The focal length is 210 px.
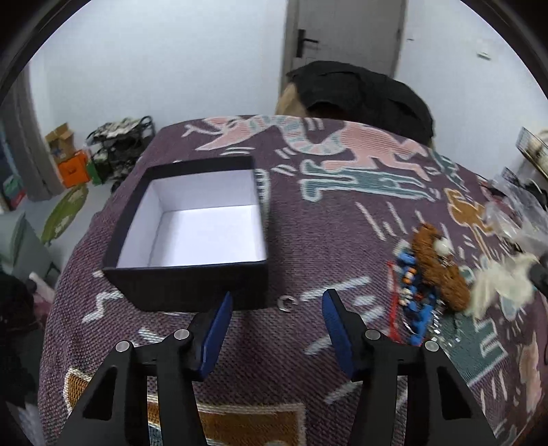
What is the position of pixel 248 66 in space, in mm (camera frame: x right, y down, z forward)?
(-191, -1206, 1103)

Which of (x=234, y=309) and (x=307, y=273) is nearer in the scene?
(x=234, y=309)

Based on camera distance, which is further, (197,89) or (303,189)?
(197,89)

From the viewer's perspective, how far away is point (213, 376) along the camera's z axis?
11.4 cm

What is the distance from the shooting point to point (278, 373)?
0.120 metres

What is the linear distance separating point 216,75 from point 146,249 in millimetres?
1552

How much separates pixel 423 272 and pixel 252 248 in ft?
0.479

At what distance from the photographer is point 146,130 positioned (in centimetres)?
129.7

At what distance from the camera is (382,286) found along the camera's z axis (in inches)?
6.63

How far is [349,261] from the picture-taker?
184 mm

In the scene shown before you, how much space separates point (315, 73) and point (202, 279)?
0.621 metres

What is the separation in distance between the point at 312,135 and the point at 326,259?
26.3cm

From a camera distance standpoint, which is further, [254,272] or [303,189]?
[303,189]

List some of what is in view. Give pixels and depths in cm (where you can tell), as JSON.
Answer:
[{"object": "small metal ring", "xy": [287, 304]}, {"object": "open black box", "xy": [192, 237], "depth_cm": 18.5}, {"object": "fuzzy brown scrunchie", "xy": [440, 271], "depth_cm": 12.8}, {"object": "patterned purple cloth", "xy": [308, 213], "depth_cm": 22.2}]

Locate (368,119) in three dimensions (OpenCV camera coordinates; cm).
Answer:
(26.8, -34.4, 50.1)

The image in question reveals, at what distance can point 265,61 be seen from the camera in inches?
42.62

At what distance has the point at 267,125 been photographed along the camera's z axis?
0.343 m

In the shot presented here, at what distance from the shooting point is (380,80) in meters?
0.457
